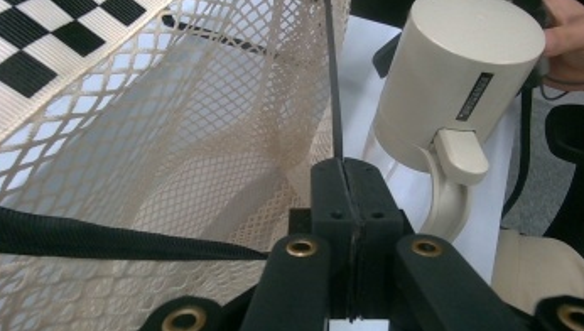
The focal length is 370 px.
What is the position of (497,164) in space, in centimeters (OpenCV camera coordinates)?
(19.6, -0.1, 34.1)

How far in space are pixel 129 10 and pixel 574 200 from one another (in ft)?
1.770

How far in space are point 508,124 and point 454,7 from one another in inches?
10.94

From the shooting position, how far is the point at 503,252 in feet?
1.227

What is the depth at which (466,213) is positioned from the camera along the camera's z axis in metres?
0.164

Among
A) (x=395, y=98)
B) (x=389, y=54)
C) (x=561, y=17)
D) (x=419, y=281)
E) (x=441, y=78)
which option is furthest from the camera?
(x=389, y=54)

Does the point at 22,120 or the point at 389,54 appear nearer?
the point at 22,120

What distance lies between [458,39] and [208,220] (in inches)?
8.75

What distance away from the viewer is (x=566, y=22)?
267 millimetres

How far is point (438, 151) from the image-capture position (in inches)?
6.14

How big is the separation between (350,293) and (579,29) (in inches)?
11.97

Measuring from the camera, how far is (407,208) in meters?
0.307

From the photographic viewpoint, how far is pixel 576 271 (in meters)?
0.349

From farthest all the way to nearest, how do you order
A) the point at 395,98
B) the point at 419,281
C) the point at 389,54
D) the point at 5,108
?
the point at 389,54 → the point at 395,98 → the point at 5,108 → the point at 419,281

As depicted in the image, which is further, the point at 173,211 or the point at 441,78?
the point at 173,211

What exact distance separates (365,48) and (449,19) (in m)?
0.308

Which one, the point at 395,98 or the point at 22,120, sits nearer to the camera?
the point at 22,120

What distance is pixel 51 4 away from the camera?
0.096m

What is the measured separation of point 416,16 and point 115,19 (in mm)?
109

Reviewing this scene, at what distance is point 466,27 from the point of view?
139mm

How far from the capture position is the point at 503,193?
320 millimetres

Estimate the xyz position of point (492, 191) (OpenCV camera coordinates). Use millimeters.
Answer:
(180, 24, 321)

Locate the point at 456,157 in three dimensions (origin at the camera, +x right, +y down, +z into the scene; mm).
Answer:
(66, -3, 145)
